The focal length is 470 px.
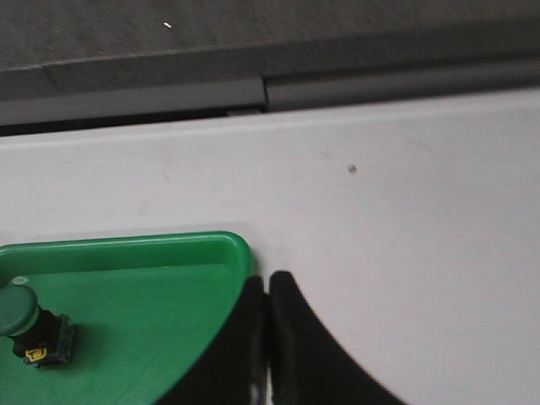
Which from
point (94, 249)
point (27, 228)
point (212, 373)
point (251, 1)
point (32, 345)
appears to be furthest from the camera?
point (251, 1)

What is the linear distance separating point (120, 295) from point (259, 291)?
35.0 centimetres

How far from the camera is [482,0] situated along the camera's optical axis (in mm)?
471

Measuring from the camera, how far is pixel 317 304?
1.317 ft

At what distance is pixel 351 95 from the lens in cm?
53.9

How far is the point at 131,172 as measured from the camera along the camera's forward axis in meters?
0.512

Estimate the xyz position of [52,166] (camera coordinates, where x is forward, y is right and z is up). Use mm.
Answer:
(529, -246, 41)

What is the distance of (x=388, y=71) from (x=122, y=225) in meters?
0.325

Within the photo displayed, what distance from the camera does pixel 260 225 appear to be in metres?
0.453

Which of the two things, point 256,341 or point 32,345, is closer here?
point 256,341

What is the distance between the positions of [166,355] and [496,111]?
0.420 meters

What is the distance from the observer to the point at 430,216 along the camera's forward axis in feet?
1.460

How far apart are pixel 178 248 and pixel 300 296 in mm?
335

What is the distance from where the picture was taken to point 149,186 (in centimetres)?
49.7

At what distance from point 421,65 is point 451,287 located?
0.790 feet

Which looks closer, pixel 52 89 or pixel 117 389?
pixel 117 389

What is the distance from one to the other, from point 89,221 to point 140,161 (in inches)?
3.42

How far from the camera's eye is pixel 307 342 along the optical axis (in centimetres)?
8.2

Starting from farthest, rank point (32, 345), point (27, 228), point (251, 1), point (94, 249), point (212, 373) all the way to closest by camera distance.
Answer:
point (251, 1) → point (27, 228) → point (94, 249) → point (32, 345) → point (212, 373)

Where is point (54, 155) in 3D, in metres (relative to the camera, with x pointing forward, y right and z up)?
(0.540, -0.248, 0.055)

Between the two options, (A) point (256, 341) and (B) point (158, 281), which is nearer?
(A) point (256, 341)

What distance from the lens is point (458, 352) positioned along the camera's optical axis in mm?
368

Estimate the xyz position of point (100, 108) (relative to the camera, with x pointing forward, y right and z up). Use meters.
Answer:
(0.549, -0.199, 0.111)
